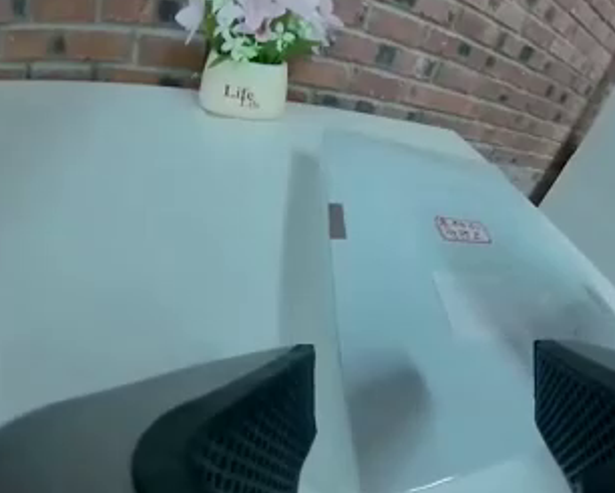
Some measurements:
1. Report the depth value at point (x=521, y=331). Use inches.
That's 6.3in.
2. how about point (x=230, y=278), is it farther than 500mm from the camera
Nope.
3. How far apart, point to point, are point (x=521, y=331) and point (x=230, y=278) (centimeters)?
I get 20.8cm.
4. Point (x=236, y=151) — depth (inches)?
Roughly 14.0in from the viewpoint.
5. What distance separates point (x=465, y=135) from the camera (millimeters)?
Close to 643mm.
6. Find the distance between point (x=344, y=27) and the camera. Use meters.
0.431m or so.
